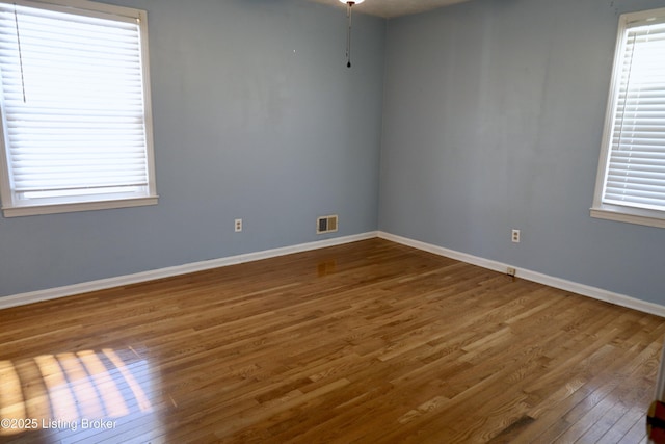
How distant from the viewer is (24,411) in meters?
2.14

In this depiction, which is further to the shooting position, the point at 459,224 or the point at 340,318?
the point at 459,224

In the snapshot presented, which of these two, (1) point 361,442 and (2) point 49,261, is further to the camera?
(2) point 49,261

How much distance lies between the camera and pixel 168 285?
12.7ft

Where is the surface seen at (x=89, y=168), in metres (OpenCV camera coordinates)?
(-1.96, -0.43, 3.58)

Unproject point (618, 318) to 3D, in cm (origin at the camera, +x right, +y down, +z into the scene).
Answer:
(218, 73, 337)

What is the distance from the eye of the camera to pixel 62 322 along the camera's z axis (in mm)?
3104

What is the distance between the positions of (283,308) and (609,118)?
3006 millimetres

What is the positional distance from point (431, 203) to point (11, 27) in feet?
13.3

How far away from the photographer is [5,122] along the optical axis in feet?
10.4

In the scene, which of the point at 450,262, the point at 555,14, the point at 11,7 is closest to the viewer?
the point at 11,7

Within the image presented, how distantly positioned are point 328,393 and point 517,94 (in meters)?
3.28

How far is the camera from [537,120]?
4.03 meters

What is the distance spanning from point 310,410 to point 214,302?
1.60m

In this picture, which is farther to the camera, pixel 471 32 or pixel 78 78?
pixel 471 32

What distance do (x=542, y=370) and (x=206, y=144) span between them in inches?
129

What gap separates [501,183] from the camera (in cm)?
438

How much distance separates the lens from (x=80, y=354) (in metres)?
2.69

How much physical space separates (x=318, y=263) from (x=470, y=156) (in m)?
1.93

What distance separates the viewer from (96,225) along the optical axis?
143 inches

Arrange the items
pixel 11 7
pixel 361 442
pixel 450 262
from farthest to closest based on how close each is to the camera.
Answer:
1. pixel 450 262
2. pixel 11 7
3. pixel 361 442

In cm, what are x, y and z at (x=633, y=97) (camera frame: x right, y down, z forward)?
(233, -97, 344)

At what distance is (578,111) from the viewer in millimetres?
3734
